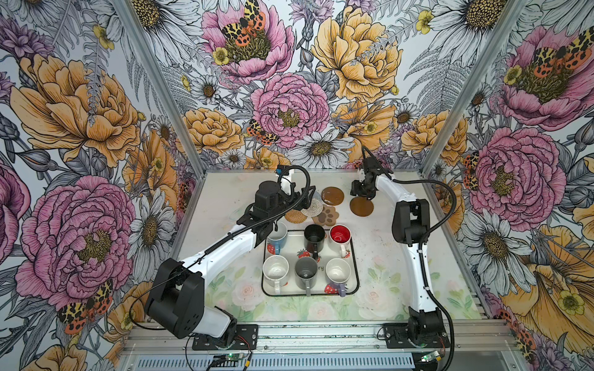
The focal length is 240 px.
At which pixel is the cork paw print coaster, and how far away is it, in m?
(328, 216), 1.059 m
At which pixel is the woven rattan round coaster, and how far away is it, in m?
(294, 216), 1.058 m
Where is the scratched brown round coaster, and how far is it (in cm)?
(332, 196), 114.0 cm
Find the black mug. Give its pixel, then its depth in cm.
(314, 234), 93.5 cm
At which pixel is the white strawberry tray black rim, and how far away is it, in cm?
(294, 270), 78.6 cm
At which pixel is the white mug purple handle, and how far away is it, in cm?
(337, 270), 88.9 cm
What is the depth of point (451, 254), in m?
0.951
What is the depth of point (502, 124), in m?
0.802
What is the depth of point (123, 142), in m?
0.743
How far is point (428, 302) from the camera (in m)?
0.664
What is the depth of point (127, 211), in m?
0.759
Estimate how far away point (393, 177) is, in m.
0.825
